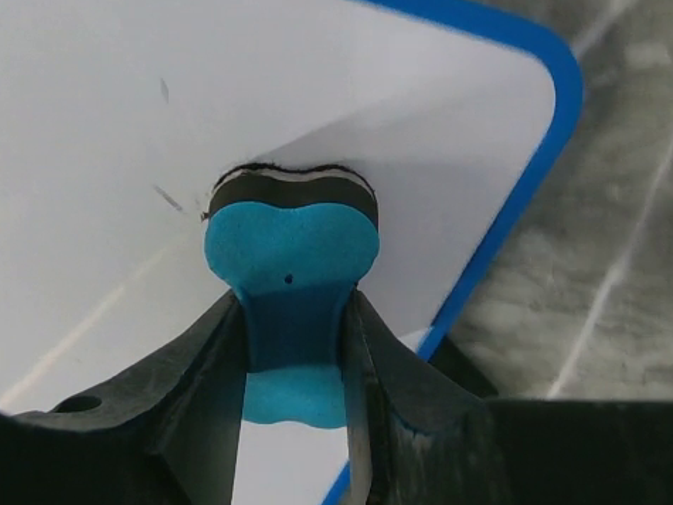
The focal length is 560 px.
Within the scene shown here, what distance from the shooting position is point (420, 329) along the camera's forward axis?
0.171m

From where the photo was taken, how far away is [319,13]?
11.8cm

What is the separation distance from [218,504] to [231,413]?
17 millimetres

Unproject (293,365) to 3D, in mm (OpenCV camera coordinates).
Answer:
(-11, 28, 137)

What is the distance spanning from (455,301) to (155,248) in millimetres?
87

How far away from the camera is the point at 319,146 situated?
0.433 ft

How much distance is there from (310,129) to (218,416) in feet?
0.221

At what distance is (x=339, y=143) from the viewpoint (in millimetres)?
132

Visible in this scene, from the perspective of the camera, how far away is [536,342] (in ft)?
0.579

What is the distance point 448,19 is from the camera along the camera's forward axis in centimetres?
11.9

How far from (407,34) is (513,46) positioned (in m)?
0.023

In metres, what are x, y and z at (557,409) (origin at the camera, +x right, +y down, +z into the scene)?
(0.013, 0.010, 0.035)

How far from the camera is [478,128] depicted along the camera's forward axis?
0.427 feet

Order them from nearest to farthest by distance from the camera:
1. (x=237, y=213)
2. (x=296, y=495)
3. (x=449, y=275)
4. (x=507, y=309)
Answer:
(x=237, y=213) < (x=449, y=275) < (x=507, y=309) < (x=296, y=495)

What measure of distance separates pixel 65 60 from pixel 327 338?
0.093 meters

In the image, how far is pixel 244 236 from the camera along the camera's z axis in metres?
0.117

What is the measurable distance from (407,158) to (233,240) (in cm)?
4.7

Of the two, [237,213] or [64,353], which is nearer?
[237,213]

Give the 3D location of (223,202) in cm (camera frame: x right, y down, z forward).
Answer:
(-2.4, -1.1, 11.7)

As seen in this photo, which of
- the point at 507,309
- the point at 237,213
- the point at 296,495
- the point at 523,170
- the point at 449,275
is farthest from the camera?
the point at 296,495

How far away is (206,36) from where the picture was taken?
12.2cm

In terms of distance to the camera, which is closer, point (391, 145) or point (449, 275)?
point (391, 145)

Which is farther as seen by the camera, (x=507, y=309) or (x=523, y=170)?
(x=507, y=309)
